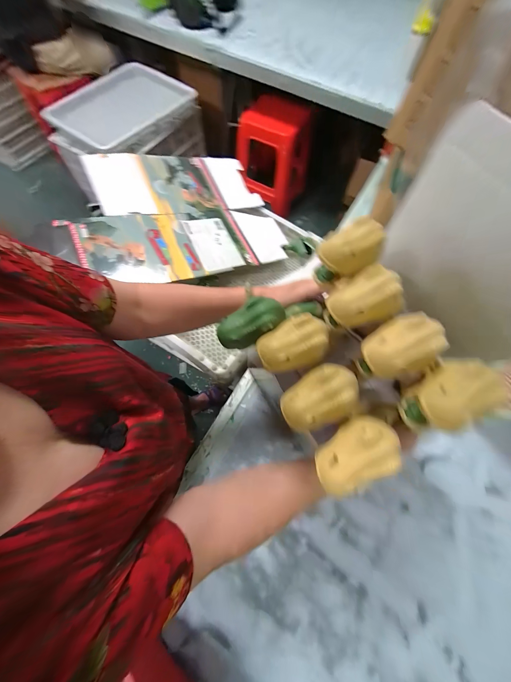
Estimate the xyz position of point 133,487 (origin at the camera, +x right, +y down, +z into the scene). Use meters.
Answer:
(-0.095, 0.115, 0.187)

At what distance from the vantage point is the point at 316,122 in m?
1.12

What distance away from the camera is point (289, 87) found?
105.8 cm

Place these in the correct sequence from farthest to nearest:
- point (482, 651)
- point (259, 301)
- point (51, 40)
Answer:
point (51, 40), point (482, 651), point (259, 301)

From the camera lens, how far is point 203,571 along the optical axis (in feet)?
0.72

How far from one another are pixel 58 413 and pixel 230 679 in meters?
0.53

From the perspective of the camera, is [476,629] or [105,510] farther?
[476,629]

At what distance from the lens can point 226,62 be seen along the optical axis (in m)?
1.08

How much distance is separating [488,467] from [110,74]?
2.30 metres

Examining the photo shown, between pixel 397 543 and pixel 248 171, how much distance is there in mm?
2048

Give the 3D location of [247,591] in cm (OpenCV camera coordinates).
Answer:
(-1.4, 44.1, 42.2)

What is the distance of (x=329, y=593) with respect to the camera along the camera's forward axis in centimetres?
41.6

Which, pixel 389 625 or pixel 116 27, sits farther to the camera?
pixel 116 27

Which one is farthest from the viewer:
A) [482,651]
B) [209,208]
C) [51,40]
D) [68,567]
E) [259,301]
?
[51,40]

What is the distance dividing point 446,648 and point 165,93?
222.6 cm

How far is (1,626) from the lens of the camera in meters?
0.12

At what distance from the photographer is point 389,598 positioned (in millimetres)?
421

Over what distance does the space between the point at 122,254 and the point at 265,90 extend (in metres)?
1.18

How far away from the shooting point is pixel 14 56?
123.9 cm

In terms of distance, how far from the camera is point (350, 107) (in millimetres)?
996

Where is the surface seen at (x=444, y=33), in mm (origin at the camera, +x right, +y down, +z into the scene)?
(290, -473, 369)

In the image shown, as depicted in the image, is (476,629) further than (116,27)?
No

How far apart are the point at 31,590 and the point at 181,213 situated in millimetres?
724
